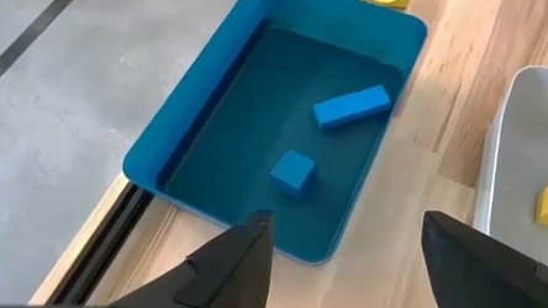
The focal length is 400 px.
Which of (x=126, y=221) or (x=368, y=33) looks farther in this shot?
(x=368, y=33)

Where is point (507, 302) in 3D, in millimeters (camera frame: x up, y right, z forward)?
(-25, 40, 63)

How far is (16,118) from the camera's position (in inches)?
58.80

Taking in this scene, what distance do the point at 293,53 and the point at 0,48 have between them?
164.4 centimetres

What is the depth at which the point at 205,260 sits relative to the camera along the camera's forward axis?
0.076 metres

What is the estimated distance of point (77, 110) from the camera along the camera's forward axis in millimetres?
1481

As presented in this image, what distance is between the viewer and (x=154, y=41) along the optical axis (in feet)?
5.230

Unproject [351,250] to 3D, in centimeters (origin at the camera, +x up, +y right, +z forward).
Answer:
(-8.5, 6.8, 34.6)

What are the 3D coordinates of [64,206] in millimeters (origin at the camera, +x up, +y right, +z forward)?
(-164, -648, 1317)

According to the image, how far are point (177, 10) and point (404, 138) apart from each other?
58.23 inches

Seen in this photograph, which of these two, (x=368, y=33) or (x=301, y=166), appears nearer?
(x=301, y=166)

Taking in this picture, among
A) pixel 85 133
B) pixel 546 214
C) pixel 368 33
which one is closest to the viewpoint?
pixel 546 214

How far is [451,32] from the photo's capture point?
44.2cm

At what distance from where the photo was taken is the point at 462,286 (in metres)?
0.079

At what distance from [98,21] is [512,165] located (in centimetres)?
169.7

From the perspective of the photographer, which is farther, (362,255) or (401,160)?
(401,160)

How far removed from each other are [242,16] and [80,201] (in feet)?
3.624

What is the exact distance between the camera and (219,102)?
1.398 ft

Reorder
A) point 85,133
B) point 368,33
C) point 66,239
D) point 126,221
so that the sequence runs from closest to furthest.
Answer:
point 126,221 → point 368,33 → point 66,239 → point 85,133

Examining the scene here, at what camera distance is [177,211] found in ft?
1.252

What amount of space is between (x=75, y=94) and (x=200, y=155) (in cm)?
130.1

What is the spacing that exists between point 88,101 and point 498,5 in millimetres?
1389

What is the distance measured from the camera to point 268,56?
449mm
